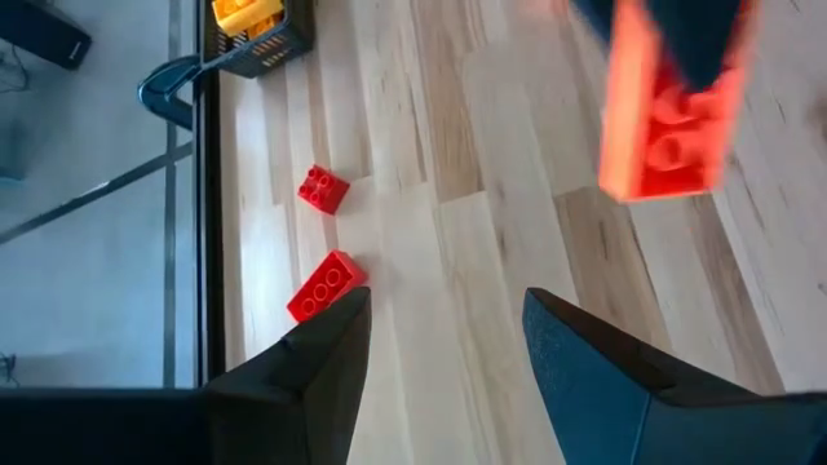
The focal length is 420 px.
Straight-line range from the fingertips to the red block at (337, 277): 23.4 centimetres.
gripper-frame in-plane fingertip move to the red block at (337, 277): Left 7.3 centimetres, then down 8.8 centimetres.
